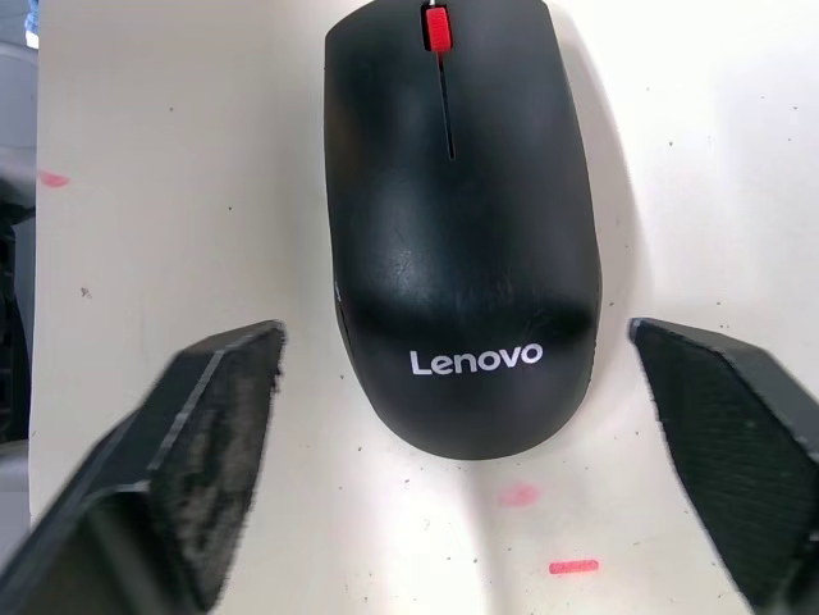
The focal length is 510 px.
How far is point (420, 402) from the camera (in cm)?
11.0
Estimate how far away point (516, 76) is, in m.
0.119
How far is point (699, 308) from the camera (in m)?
0.130
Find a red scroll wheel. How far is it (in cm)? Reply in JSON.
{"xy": [438, 24], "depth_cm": 12.0}
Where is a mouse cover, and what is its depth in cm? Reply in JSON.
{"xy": [462, 244], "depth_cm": 10.6}
